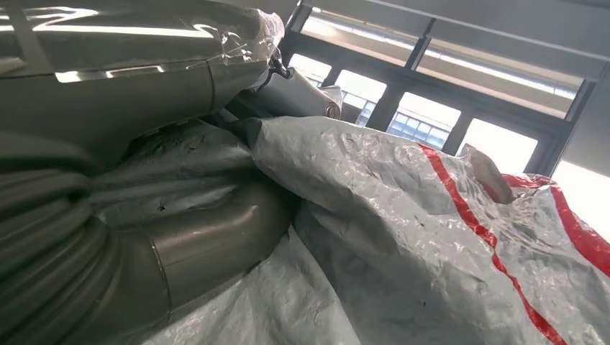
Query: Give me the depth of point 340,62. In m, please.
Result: 2.95
